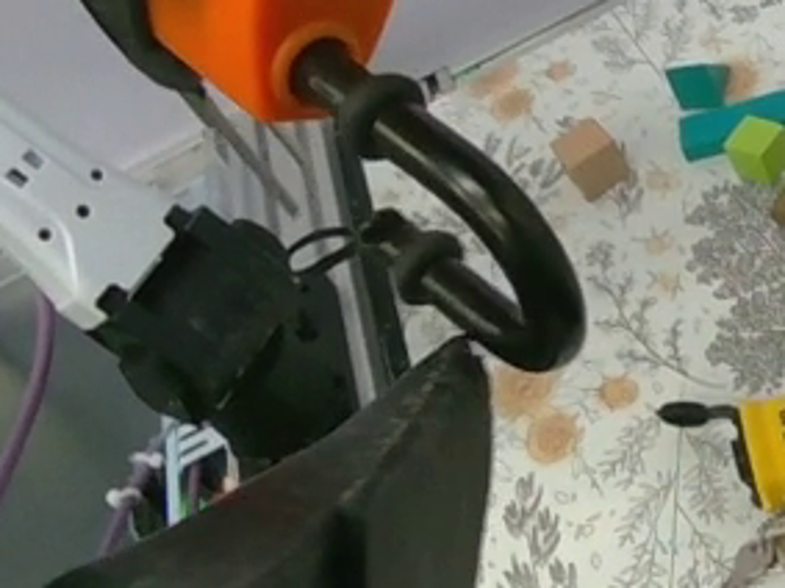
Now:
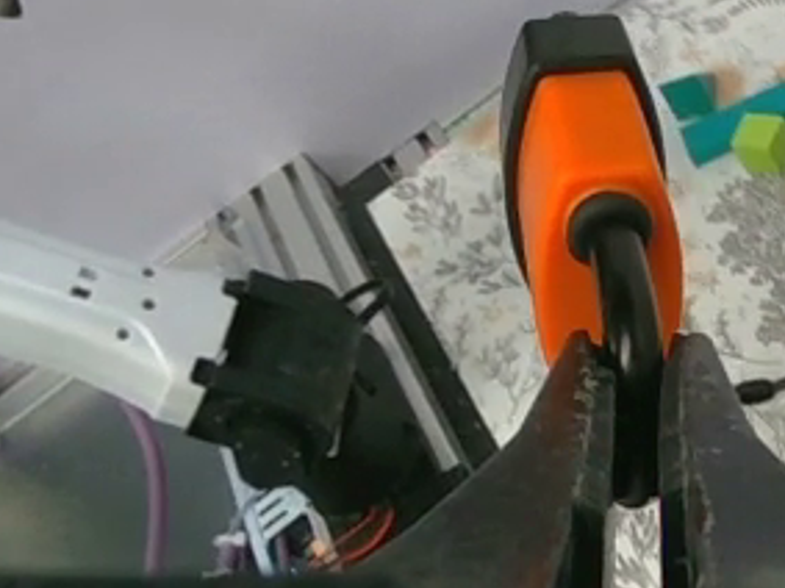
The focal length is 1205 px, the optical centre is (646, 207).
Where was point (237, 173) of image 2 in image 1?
hidden
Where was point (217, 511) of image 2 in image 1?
[140, 429]
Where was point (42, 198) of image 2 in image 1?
[39, 78]
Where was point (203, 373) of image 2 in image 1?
[111, 301]
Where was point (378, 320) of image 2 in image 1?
[342, 267]
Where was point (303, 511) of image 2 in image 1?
[222, 446]
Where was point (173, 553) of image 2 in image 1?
[91, 461]
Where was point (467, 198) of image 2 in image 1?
hidden
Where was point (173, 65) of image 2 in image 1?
out of view
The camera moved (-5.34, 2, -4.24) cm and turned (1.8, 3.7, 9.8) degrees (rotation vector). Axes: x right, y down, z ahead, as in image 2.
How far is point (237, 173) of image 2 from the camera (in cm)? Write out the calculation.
Same point in image 1: hidden, so can't triangulate
Estimated depth ≈ 88.9 cm
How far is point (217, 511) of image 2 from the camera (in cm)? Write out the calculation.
Same point in image 1: (140, 429)
Lens distortion: small
Corrected for the turn = (140, 429) rotated by (-1.8, -3.7, -9.8) degrees = (93, 568)
Parallax in x = 93 − 217 = -124 px
Pixels from centre = 93 − 646 = -553 px
Depth = (focal length × move right − pixels from centre × move ahead) / parallax = (1205 × (-5.34) − (-553) × (-4.24)) / (-124) = (-6434.7 − 2344.72) / (-124) = -8779.42 / (-124) = 70.8 cm
